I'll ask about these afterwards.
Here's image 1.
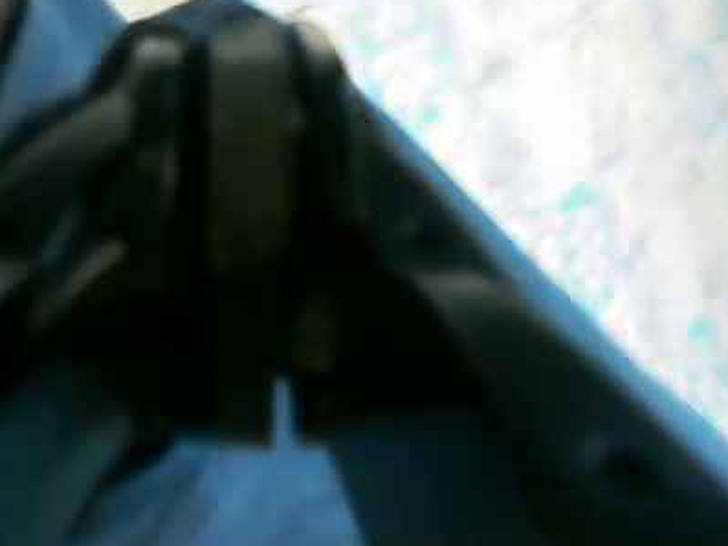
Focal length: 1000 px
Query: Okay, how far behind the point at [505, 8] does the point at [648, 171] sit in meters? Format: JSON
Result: {"value_m": 0.192}
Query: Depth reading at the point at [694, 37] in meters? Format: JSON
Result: {"value_m": 0.930}
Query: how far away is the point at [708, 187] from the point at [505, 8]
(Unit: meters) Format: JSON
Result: {"value_m": 0.405}
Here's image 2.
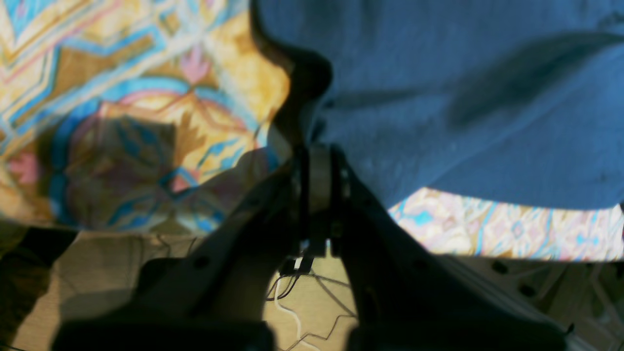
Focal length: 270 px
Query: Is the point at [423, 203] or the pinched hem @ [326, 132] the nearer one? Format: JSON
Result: {"value": "pinched hem @ [326, 132]"}
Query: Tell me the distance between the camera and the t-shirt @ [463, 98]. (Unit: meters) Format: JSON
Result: {"value_m": 0.145}
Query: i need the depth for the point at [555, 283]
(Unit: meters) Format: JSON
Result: {"value_m": 1.297}
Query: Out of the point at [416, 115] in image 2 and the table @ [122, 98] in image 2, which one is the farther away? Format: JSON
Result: {"value": "point at [416, 115] in image 2"}
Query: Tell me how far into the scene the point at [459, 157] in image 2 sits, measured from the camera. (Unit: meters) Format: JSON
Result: {"value_m": 0.154}
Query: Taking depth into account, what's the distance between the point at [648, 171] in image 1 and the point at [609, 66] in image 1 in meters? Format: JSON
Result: {"value_m": 0.093}
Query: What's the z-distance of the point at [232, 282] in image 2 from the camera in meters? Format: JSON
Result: {"value_m": 0.065}
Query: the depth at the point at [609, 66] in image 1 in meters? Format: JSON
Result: {"value_m": 0.732}
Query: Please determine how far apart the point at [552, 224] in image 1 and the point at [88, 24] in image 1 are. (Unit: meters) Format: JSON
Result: {"value_m": 0.382}
